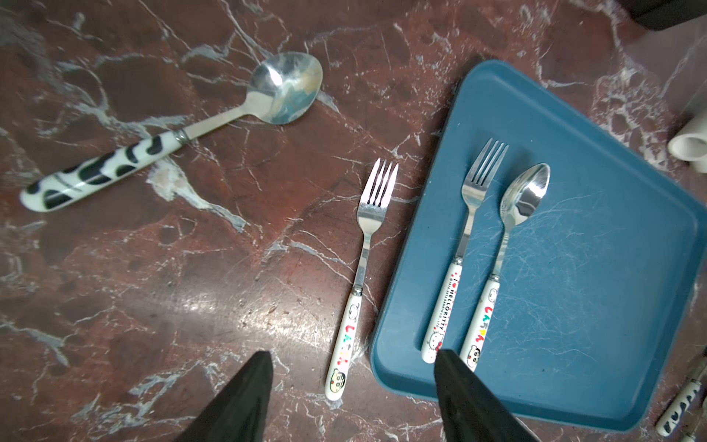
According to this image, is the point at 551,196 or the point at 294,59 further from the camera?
the point at 551,196

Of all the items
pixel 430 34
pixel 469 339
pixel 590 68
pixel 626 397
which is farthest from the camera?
pixel 626 397

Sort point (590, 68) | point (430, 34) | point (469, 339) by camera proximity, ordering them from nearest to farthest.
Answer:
point (430, 34) < point (469, 339) < point (590, 68)

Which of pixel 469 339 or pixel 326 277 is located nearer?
pixel 326 277

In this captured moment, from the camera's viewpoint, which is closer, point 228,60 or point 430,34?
point 228,60

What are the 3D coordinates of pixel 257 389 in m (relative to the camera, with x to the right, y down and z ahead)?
(-0.031, 0.052, 0.081)

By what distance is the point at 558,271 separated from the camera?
0.247 metres

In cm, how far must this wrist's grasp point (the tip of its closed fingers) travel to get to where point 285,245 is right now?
10.7

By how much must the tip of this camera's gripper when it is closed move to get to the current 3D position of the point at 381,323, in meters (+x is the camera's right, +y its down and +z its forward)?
(0.022, 0.025, 0.100)

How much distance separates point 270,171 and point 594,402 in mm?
425

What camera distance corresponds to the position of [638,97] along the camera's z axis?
26.2cm

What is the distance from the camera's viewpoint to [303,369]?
7.77 inches

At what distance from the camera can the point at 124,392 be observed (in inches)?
6.54

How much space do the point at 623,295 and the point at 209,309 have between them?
0.417 m

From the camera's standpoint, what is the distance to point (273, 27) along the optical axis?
0.547 feet

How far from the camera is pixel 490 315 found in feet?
0.710

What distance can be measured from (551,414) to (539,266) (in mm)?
158

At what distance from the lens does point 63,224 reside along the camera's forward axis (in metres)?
0.149

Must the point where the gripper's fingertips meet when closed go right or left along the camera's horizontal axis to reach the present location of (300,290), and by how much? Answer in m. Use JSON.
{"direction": "left", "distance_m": 0.041}

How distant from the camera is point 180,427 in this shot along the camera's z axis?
0.178m

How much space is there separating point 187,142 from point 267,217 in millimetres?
66

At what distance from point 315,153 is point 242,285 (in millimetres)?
104

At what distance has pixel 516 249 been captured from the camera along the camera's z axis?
9.04 inches

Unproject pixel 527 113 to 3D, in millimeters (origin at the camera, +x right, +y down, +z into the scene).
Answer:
(156, -89, 221)

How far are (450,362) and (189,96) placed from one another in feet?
0.647

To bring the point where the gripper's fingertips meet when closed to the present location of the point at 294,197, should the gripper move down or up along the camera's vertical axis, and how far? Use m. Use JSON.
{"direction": "up", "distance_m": 0.066}

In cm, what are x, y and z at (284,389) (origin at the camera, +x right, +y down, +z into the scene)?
(-5.4, 12.5, 19.5)
